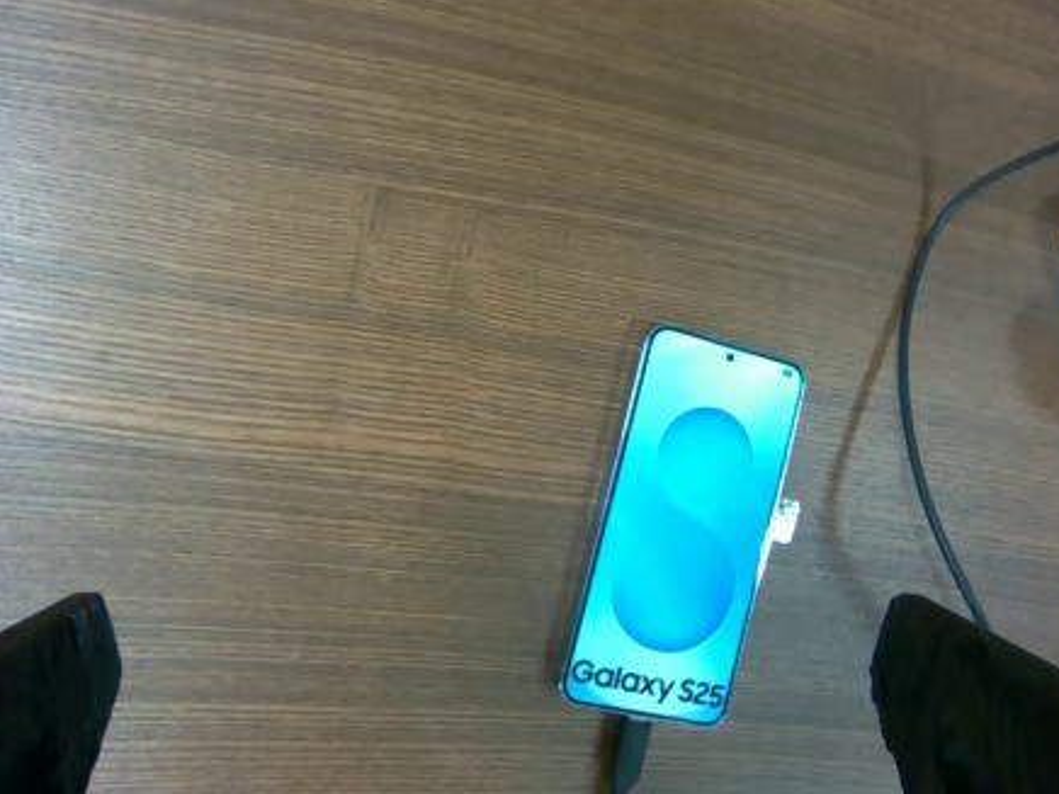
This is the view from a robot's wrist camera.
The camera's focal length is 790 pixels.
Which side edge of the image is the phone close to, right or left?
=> right
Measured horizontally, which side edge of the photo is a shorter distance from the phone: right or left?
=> right
